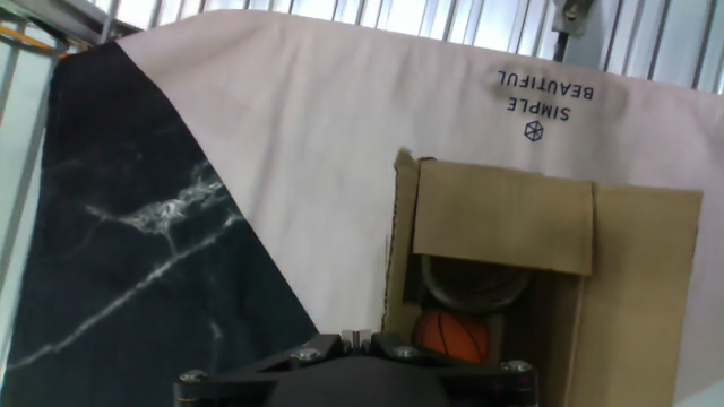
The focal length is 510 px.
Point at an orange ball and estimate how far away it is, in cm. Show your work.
Position in the image: (448, 332)
Opposite edges: (416, 323), (488, 344)
Apparent span = √((488 − 416)² + (344 − 323)²) = 75 px
Actual span ≈ 5.8 cm
Depth = focal length × actual span / apparent span = 510 × 5.8 / 75 = 39.4 cm
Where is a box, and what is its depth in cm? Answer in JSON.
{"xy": [602, 237], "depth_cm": 29.9}
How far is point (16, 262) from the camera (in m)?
0.458
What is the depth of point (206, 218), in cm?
45.3
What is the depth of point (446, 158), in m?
0.449
